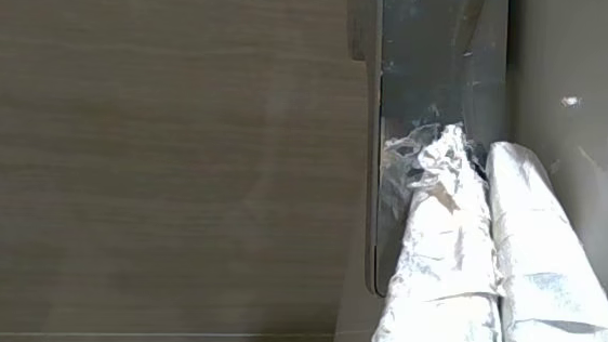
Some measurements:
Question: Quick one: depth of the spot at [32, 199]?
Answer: 447 mm.

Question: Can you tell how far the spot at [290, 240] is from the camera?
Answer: The depth is 493 mm.

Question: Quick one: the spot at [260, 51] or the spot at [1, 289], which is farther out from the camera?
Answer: The spot at [1, 289] is further.

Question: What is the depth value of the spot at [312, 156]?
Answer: Its depth is about 441 mm.

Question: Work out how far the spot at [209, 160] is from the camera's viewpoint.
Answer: The depth is 438 mm.

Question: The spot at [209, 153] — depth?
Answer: Maybe 432 mm.

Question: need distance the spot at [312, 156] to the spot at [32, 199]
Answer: 170 mm

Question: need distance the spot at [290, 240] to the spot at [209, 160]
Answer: About 91 mm.

